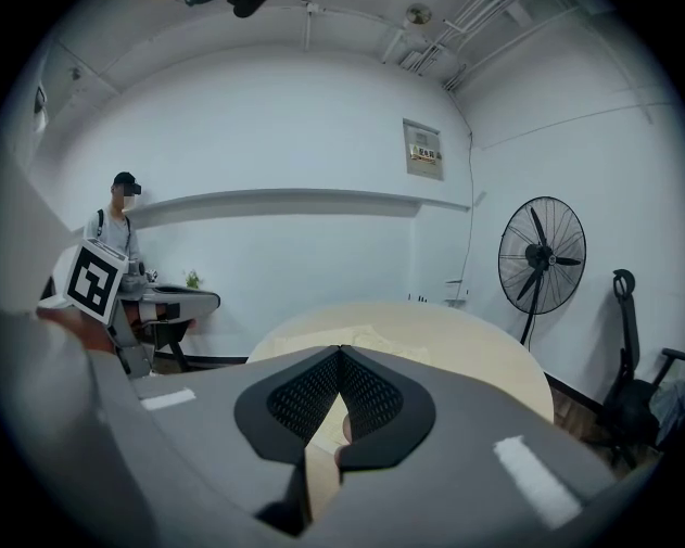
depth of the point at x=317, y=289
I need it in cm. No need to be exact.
approximately 126 cm
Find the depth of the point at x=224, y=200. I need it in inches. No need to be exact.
approximately 38 in
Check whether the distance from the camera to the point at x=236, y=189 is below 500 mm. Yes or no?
no
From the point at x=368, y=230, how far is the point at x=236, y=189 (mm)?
approximately 994 mm
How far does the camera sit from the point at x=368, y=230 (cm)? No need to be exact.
approximately 126 cm
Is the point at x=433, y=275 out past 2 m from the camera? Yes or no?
no
